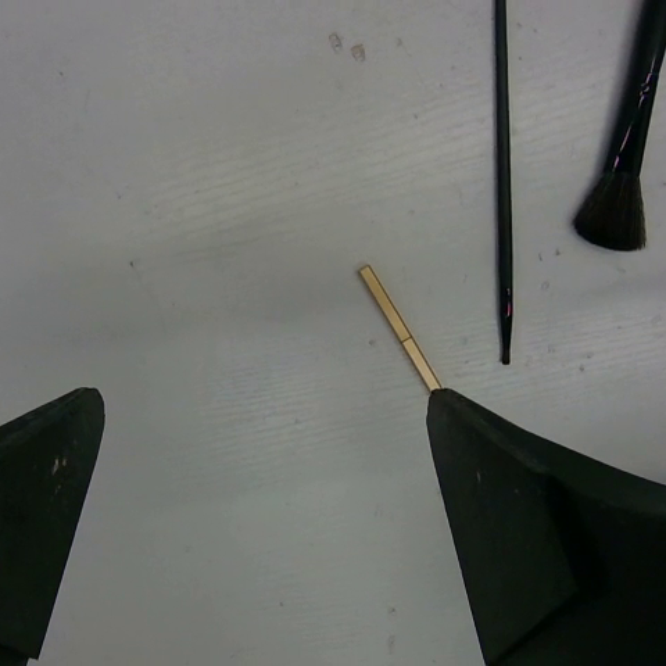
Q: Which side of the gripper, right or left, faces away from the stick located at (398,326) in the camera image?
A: left
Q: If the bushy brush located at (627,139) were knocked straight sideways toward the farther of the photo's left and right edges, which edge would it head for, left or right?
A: left
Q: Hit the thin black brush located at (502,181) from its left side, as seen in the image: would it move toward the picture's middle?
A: no
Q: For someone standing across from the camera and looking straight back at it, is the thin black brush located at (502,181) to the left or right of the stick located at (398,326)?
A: left
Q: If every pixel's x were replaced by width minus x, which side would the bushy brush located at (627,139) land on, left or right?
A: left
